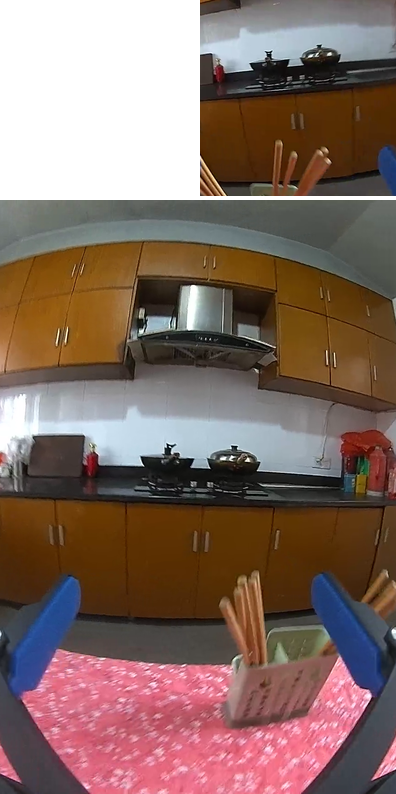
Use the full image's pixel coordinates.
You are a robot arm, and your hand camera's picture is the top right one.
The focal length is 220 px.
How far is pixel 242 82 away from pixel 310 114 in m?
0.694

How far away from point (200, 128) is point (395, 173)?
1579 mm

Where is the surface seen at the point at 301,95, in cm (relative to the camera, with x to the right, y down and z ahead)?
(2.3, -1.8, 141.0)

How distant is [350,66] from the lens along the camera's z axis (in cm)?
191.5

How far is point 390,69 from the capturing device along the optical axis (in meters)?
1.771

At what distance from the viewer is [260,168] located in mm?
1530

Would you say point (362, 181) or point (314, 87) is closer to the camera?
point (314, 87)

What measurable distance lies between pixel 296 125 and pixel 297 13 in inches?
40.32

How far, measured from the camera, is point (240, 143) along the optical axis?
1486 mm

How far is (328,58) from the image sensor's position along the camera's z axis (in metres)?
1.557

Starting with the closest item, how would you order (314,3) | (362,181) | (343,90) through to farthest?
(343,90) < (362,181) < (314,3)

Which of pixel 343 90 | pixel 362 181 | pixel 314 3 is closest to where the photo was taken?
pixel 343 90

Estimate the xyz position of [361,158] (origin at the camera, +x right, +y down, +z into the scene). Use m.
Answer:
(0.472, 0.453, 1.510)

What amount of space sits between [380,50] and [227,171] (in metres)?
1.697

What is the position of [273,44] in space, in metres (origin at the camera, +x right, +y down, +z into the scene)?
(-0.220, -0.486, 1.902)

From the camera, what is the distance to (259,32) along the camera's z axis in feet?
6.184

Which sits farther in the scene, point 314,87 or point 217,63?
point 217,63

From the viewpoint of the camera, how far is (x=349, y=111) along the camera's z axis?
4.694 feet

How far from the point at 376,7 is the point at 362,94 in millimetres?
981

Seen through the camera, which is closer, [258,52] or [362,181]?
[362,181]

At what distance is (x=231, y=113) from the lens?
1.440 m

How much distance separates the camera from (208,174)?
280 millimetres

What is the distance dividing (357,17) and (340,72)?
0.537m
